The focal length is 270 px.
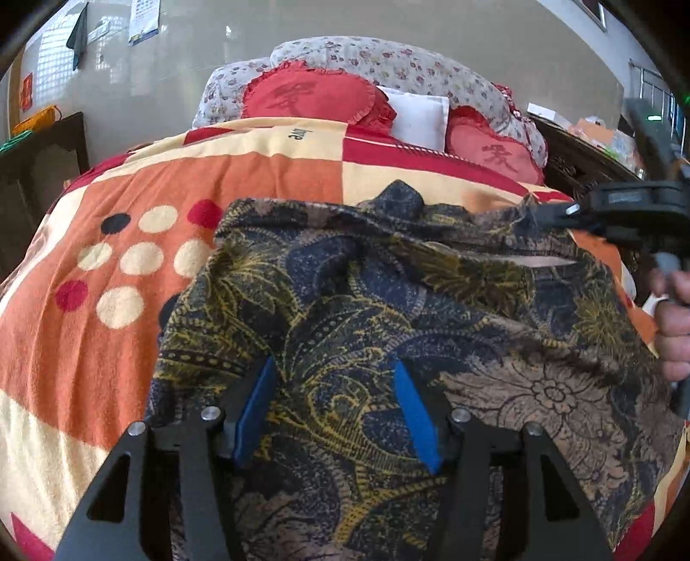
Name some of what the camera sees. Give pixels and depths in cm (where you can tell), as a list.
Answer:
- white pillow (416, 115): 58.4 cm
- bed blanket (108, 242): 15.4 cm
- cluttered dark table (595, 147)

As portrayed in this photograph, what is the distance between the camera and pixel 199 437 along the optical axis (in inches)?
2.40

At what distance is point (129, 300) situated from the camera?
5.15 inches

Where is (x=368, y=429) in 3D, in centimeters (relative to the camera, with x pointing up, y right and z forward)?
(-5.4, 1.4, 9.6)

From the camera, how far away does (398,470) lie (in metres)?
0.084

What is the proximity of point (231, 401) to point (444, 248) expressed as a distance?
5.73 inches

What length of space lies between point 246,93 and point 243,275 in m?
0.785

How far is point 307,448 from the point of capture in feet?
0.294

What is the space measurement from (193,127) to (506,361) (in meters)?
1.010

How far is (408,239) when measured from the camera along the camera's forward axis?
6.22 inches

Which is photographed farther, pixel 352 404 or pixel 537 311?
pixel 537 311

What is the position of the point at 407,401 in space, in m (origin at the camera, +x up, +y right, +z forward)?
(-0.042, 0.029, 0.095)

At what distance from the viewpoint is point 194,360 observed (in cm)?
9.8

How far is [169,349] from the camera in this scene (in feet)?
0.308

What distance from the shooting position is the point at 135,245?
0.512 feet

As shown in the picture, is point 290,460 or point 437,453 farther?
point 290,460

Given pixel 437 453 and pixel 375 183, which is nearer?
pixel 437 453

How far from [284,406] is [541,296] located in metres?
0.196
